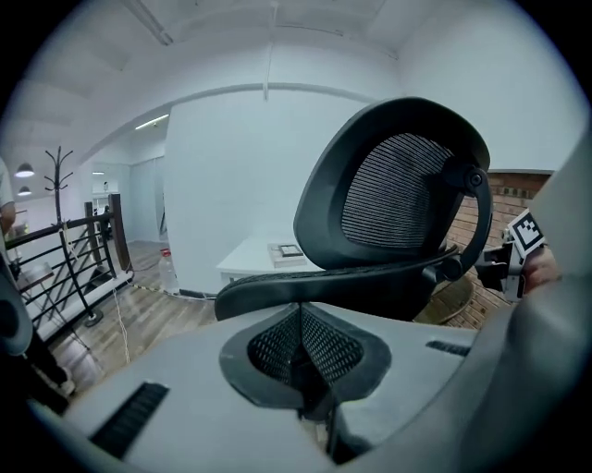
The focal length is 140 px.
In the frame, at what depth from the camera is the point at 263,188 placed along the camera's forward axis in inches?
44.86

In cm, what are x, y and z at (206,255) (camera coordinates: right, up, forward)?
(-91.7, -20.7, 125.3)

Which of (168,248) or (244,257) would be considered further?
(168,248)

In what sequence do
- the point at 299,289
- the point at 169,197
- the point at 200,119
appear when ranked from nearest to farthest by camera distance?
the point at 299,289, the point at 200,119, the point at 169,197

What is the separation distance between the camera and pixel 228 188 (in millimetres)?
1117

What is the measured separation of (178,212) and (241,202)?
700 mm

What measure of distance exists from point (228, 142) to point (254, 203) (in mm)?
603

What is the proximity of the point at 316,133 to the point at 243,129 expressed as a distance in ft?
2.077

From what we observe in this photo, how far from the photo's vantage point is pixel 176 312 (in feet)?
3.588

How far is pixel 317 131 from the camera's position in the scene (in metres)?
1.043

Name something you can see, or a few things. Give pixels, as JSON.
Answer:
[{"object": "arm bar", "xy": [485, 222]}]

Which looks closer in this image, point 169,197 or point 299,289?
point 299,289

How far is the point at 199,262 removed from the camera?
4.161ft

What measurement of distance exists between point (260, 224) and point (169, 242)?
1.058 meters

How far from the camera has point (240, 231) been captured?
1.217m

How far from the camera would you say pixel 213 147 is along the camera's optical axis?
3.316ft

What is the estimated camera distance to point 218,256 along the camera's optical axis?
126.3cm

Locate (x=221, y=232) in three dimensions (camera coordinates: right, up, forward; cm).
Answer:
(-71.2, 2.4, 120.7)
